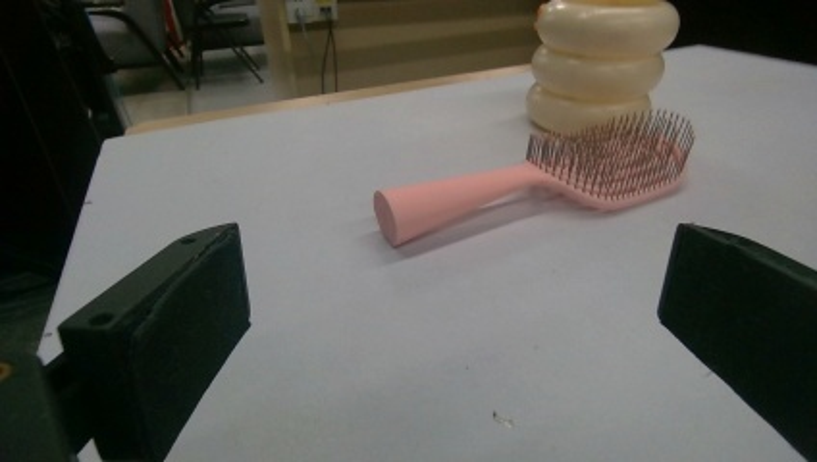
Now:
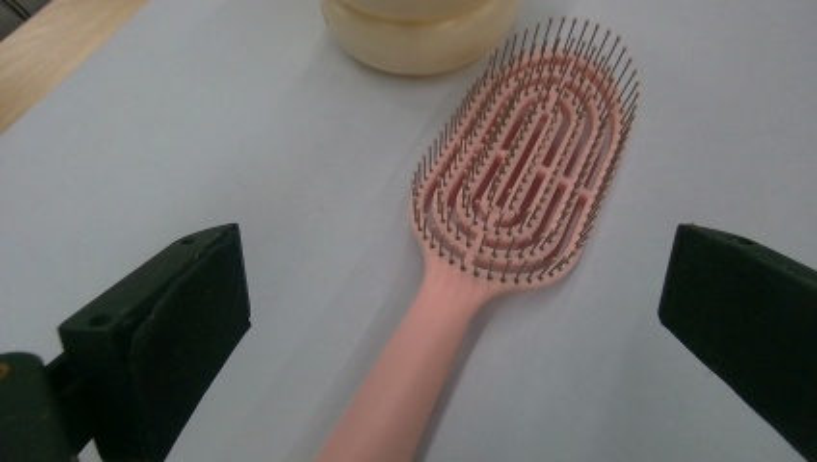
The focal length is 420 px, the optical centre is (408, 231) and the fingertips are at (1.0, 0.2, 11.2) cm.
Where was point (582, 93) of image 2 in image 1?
[655, 146]
